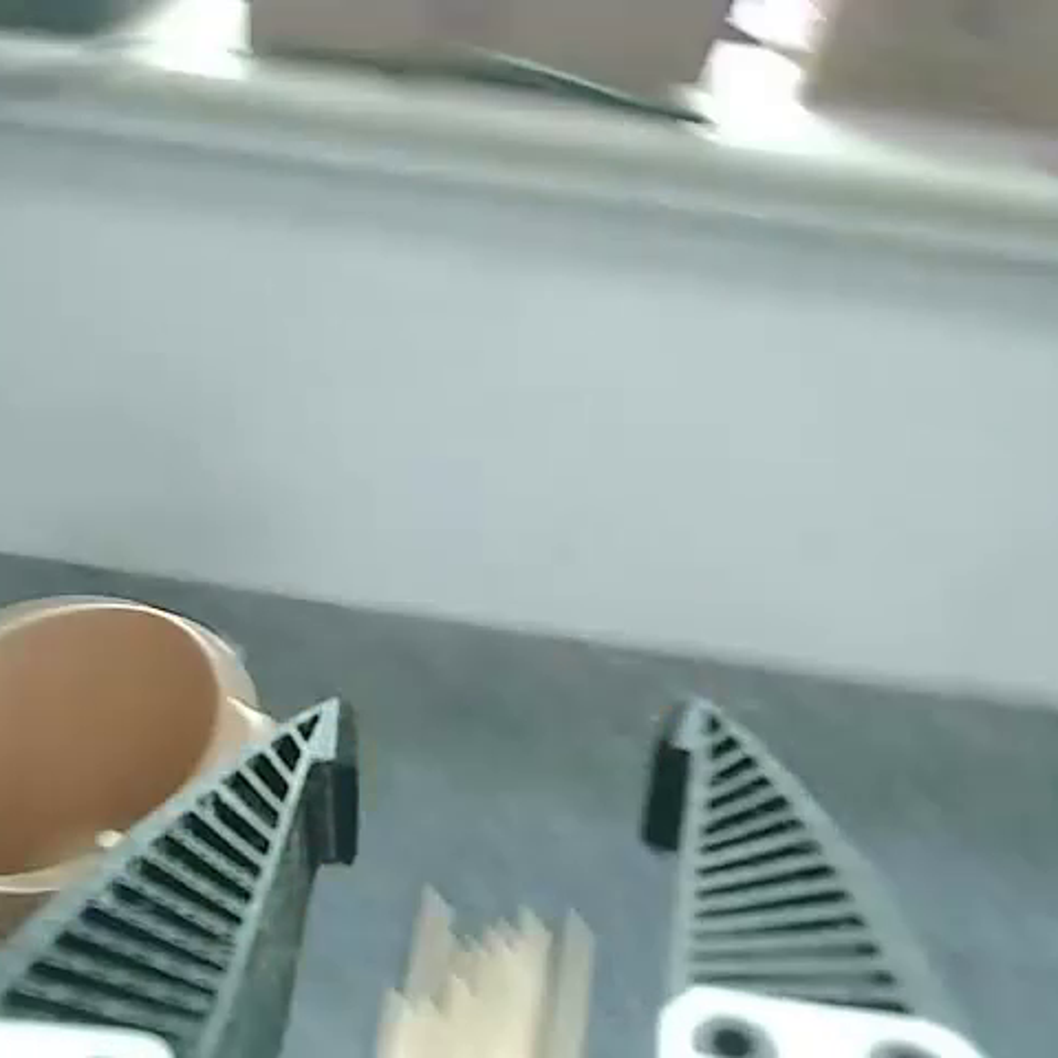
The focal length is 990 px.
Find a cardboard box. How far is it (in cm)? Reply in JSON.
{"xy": [629, 45], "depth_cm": 34.3}
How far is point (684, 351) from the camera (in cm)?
41.7
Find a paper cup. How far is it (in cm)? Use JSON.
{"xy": [51, 717], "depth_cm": 26.5}
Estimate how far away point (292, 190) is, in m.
0.40
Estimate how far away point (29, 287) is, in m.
0.45
